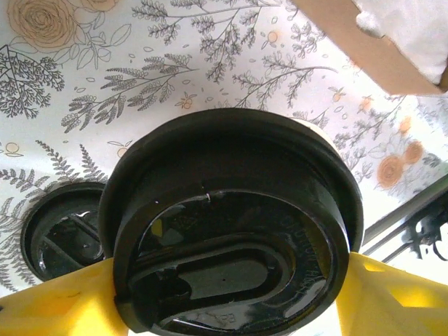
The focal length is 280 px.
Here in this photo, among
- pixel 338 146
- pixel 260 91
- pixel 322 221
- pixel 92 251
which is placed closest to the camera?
pixel 322 221

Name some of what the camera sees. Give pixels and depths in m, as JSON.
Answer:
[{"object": "round black plastic lid", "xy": [225, 232], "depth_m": 0.076}]

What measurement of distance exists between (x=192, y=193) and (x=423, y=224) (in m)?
0.397

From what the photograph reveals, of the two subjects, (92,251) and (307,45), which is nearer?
(92,251)

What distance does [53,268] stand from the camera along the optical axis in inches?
8.06

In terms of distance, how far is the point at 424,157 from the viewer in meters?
0.343

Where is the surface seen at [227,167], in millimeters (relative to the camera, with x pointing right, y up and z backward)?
(1, 0, -71)

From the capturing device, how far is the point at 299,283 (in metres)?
0.086

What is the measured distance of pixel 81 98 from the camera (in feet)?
0.679

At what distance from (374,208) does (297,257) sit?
0.979 ft

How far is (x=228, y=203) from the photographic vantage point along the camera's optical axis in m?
0.073

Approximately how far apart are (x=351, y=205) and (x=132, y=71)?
0.616 feet

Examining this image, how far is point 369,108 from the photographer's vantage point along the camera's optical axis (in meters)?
0.298

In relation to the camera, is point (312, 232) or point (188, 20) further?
point (188, 20)

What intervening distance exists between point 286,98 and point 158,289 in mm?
220

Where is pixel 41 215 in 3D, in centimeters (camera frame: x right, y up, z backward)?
(-13.1, -3.4, -20.2)

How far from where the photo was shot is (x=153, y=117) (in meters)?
0.227

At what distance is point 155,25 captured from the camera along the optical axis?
21.3 centimetres
